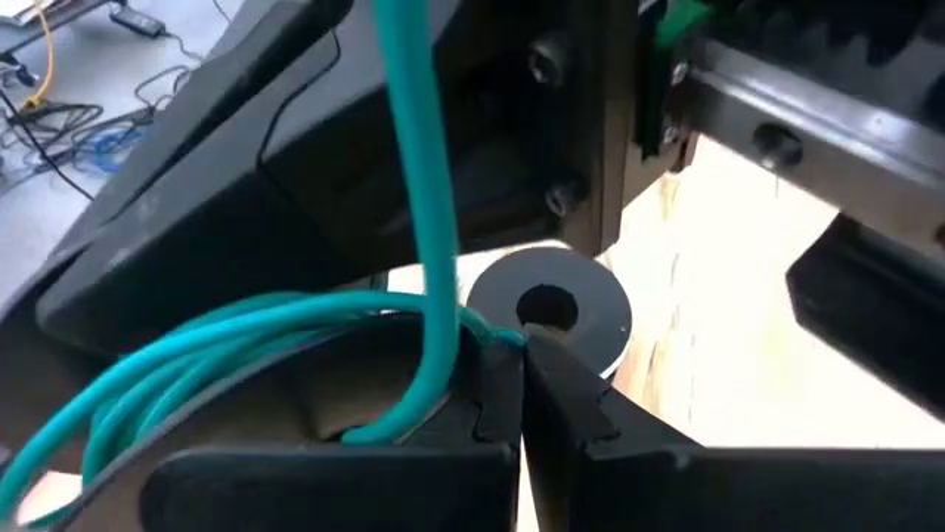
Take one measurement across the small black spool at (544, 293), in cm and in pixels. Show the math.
Actual span ≈ 6.4 cm
Edge pixels: (491, 267), (629, 334)
Span in the image = √((629 - 491)² + (334 - 267)²) = 153 px
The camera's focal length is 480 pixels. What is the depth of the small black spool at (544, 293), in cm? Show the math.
Distance = focal length · actual span / span in the image = 480 · 6.4 / 153 = 20.1 cm
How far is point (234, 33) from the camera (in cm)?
6.7
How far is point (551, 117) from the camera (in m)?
0.063
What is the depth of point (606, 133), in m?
0.060
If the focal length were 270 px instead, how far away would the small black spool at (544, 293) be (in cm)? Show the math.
Distance = focal length · actual span / span in the image = 270 · 6.4 / 153 = 11.3 cm
